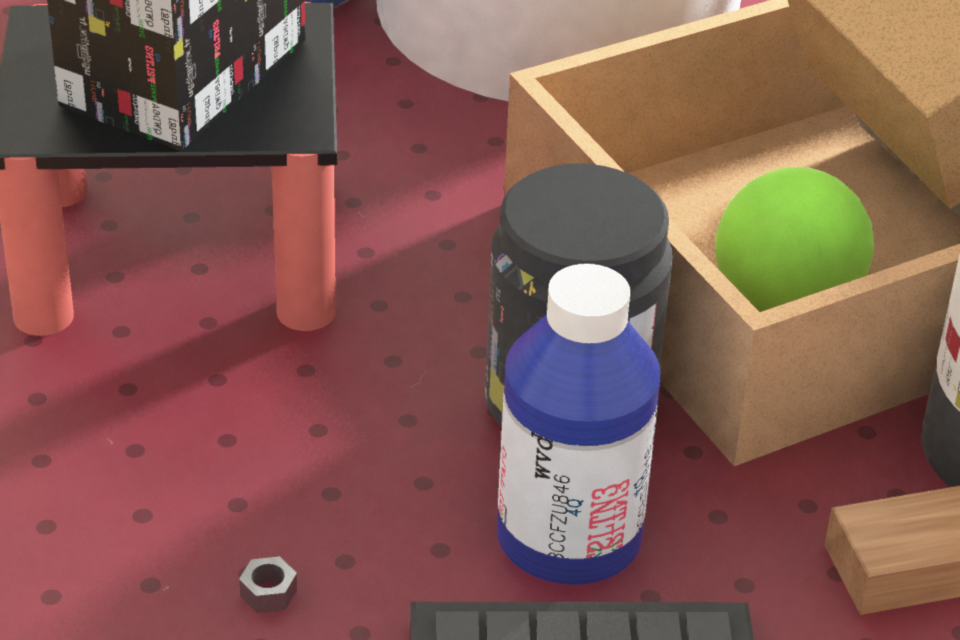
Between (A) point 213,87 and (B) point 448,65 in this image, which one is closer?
(A) point 213,87

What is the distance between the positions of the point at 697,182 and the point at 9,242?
0.332 m

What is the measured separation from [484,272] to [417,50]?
0.171m

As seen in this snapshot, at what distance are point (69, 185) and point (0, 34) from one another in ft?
0.506

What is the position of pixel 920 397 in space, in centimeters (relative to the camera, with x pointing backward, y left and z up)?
(-97.8, -19.1, -3.4)

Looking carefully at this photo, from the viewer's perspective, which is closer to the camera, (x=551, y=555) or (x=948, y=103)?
(x=551, y=555)

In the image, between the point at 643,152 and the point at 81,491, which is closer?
the point at 81,491

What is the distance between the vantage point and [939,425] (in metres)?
0.931

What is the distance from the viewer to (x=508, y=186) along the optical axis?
3.487 feet

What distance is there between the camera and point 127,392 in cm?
96.5

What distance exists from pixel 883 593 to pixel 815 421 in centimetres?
10.1

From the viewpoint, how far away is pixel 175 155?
934 mm

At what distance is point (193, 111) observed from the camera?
93.2 cm

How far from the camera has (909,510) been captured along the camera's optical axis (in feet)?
2.929

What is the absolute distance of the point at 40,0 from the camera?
47.09 inches

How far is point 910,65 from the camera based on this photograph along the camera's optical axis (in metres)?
0.960

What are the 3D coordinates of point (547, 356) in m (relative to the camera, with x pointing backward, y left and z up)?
(-0.833, -0.025, -0.014)
